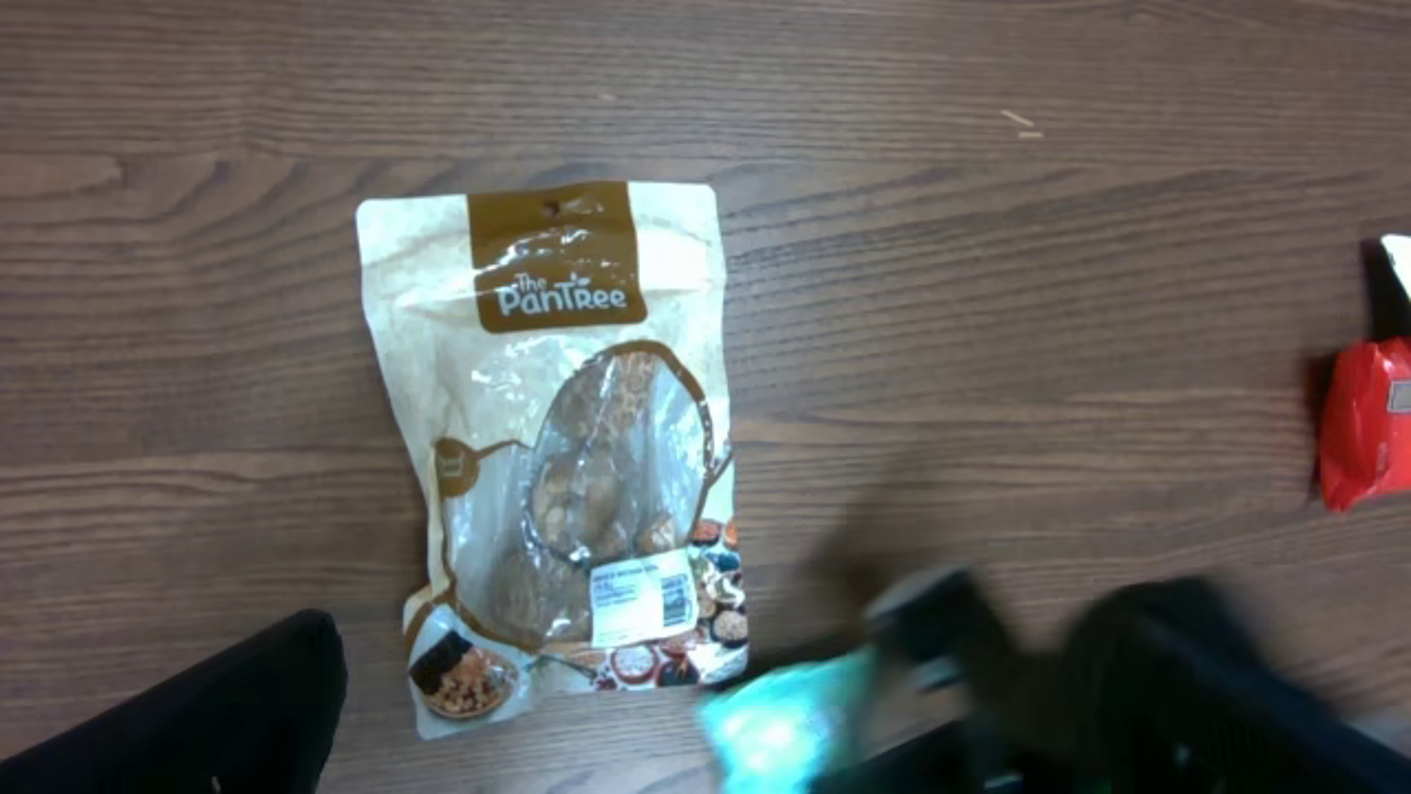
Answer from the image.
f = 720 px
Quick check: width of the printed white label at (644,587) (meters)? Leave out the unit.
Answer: 0.046
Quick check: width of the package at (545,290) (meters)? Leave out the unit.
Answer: 0.134
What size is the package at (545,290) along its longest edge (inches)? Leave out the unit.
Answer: 8.5
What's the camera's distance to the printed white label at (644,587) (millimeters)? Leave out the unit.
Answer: 315
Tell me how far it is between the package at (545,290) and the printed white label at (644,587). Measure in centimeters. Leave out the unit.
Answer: 13.5
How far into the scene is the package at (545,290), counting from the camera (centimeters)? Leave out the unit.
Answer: 29.6
